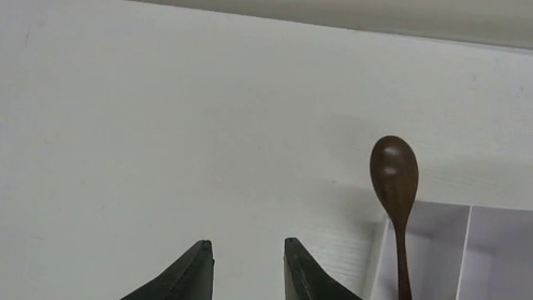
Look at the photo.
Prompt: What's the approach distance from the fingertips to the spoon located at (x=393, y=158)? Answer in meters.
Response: 0.113m

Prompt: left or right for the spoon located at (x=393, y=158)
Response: Right

